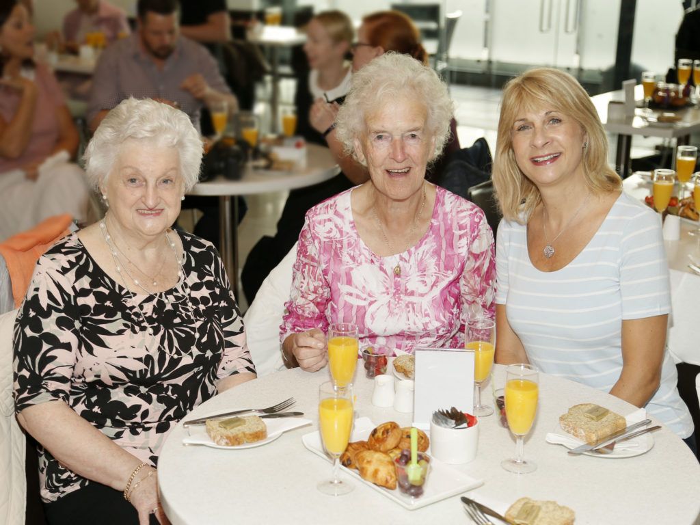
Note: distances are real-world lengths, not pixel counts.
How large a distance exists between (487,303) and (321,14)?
5490 millimetres

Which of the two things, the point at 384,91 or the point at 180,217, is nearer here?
the point at 384,91

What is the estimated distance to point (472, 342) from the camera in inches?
72.6

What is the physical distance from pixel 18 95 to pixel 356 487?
4373mm

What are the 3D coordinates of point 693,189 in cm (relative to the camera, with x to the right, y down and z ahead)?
(142, -30, 355)

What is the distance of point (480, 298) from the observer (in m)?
2.44

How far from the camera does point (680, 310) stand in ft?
9.46

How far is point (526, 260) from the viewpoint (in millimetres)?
2328

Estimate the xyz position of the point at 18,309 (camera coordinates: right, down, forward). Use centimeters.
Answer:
(-78, 11, 203)

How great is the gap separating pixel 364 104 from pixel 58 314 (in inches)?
39.1

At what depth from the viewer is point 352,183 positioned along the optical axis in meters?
4.12

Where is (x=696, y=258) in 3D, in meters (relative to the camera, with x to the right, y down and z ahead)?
(1.23, -0.02, 3.06)

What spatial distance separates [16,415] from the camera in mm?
2008

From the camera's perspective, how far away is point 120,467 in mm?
1937

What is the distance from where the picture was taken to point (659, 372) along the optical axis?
215 centimetres

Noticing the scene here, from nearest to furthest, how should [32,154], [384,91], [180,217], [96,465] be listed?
1. [96,465]
2. [384,91]
3. [32,154]
4. [180,217]

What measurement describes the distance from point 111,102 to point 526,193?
386 centimetres

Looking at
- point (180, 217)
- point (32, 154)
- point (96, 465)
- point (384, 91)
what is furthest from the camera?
point (180, 217)

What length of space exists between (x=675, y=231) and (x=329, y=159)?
6.22ft

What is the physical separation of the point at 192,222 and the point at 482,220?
147 inches

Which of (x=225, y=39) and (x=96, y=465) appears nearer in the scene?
(x=96, y=465)

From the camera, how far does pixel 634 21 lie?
8.00m

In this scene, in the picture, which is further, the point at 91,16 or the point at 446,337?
the point at 91,16
